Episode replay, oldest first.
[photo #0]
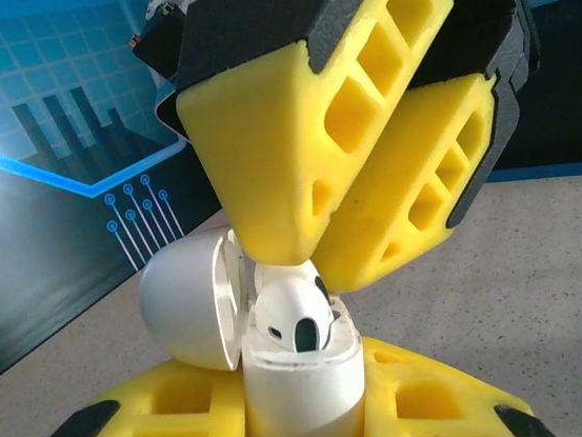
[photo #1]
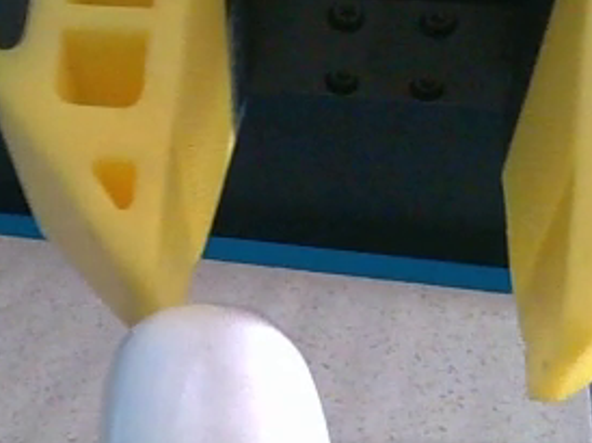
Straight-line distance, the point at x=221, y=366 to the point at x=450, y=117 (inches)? 23.6 inches
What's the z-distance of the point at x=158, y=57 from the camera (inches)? 3.8 inches
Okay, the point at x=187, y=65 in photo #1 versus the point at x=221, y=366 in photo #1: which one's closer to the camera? the point at x=221, y=366 in photo #1
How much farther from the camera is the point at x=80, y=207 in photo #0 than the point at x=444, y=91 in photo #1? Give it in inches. 17.9 inches
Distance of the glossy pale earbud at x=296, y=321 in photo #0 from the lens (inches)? 2.5 inches
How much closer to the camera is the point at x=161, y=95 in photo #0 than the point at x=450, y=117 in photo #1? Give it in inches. 19.3 inches
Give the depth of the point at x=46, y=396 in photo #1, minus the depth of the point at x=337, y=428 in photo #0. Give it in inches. 17.0 inches
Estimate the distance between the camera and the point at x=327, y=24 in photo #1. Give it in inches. 6.0 inches
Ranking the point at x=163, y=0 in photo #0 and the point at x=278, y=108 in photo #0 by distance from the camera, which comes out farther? the point at x=163, y=0 in photo #0
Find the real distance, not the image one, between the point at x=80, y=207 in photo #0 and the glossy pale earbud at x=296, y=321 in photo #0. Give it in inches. 25.1 inches
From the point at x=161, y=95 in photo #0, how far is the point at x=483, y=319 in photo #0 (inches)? 11.9 inches
